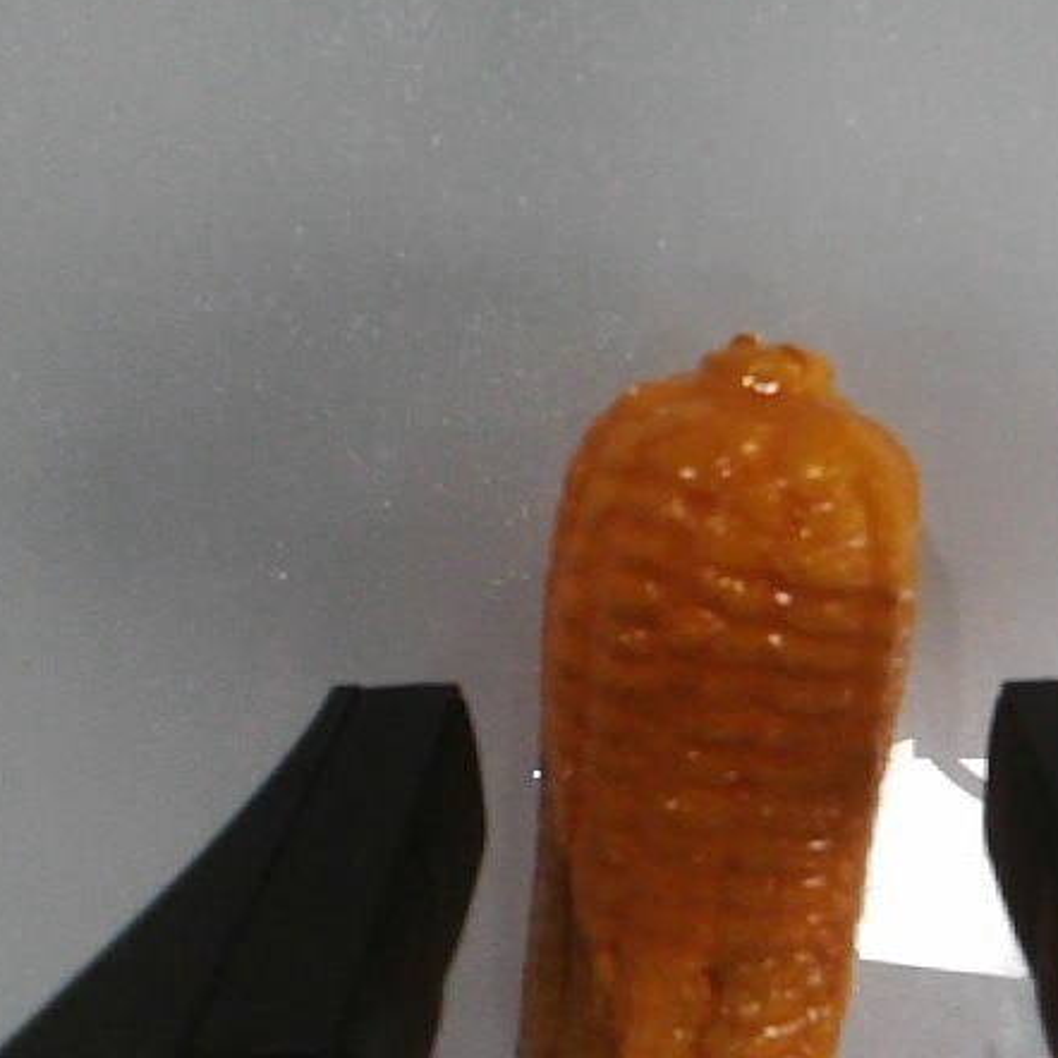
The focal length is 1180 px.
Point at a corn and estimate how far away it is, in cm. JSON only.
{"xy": [728, 597], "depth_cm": 11.8}
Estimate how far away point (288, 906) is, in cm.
8.1
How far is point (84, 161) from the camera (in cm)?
16.2
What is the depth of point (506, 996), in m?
0.167
